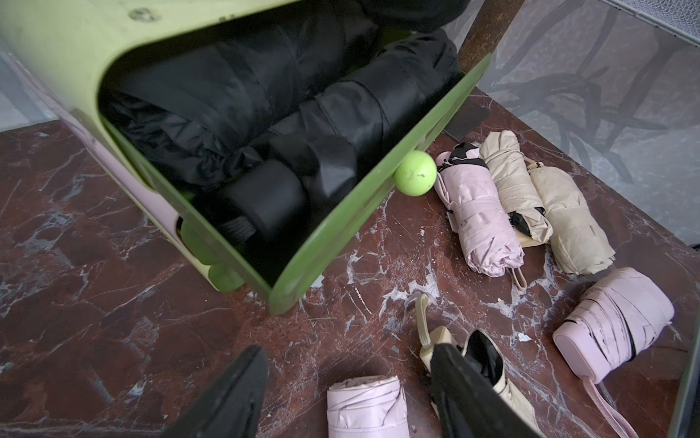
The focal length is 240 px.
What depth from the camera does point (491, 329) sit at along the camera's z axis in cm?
28.5

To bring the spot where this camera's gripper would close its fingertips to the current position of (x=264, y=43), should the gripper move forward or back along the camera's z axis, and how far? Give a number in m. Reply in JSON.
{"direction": "forward", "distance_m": 0.031}

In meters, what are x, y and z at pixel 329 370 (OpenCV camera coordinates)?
(-0.018, 0.137, 0.235)

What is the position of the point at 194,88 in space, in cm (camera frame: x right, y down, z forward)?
(-6.6, -5.2, 10.4)

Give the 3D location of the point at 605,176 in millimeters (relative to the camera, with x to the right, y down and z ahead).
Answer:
(551, -84, 524)

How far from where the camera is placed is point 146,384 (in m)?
0.207

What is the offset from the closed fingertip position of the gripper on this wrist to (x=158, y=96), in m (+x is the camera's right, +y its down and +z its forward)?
(-0.074, -0.095, 0.000)

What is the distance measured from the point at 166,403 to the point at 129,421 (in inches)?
0.99

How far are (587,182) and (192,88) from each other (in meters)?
0.637

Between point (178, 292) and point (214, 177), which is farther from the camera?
point (178, 292)

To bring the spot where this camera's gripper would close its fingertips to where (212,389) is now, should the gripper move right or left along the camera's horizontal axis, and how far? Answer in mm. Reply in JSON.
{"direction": "left", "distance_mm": 39}

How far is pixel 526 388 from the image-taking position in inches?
10.17

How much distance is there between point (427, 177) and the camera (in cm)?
12.8

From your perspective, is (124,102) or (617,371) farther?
(617,371)

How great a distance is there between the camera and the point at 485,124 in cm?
50.9

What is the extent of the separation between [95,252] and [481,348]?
392mm

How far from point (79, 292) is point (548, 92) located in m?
0.834

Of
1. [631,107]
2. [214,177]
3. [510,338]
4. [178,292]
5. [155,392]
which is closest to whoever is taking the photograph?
[214,177]

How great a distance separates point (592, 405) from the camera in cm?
26.1

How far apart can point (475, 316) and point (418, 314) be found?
0.086 meters

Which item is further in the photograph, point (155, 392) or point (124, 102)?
point (155, 392)

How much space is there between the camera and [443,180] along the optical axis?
1.147 feet

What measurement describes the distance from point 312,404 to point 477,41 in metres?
0.521

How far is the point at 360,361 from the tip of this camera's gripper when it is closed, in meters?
0.171

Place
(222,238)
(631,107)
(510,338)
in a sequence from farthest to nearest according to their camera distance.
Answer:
(631,107), (510,338), (222,238)

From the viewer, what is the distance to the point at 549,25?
500mm

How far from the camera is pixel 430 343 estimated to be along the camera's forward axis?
0.729 ft
